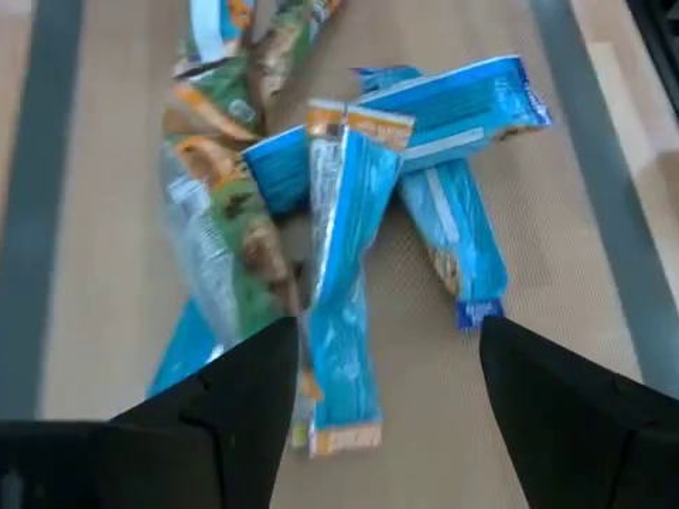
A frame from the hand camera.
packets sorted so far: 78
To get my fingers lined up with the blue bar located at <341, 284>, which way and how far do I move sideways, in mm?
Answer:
14 mm to the left
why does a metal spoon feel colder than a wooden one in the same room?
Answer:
metal conducts heat away from your hand faster than wood does.
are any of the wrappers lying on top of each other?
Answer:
yes, some overlap
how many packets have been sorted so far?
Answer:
78 packets have been sorted so far.
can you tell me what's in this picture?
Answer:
several shiny snack-bar-like packets, some blue and some green and brown, lie in a pile on a beige mat with dark edges, with two black gripper fingers at the bottom.
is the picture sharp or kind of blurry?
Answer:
it's fairly blurry, so the print on the packaging can't really be read.
